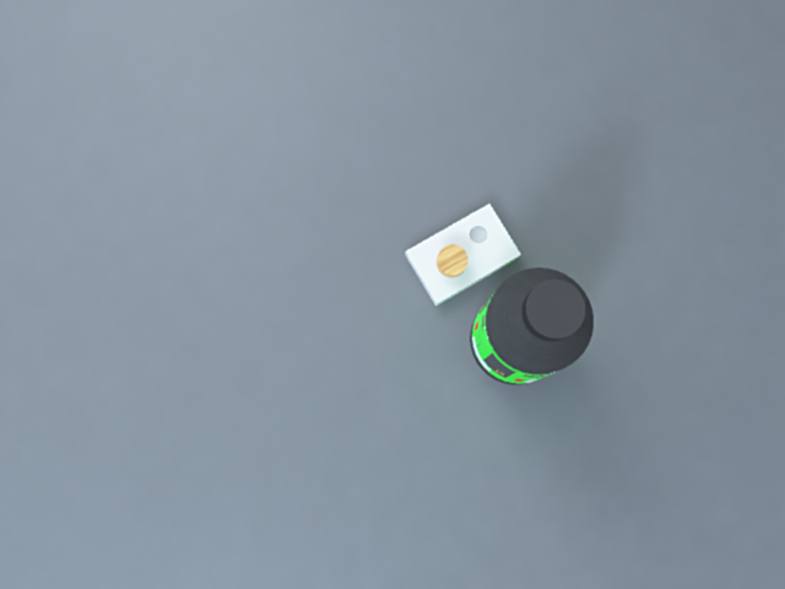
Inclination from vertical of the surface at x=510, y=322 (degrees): 32
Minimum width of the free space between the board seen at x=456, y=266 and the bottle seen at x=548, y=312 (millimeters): 15
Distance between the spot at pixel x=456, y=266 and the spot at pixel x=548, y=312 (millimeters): 123
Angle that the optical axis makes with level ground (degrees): 80
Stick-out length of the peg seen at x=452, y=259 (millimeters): 10
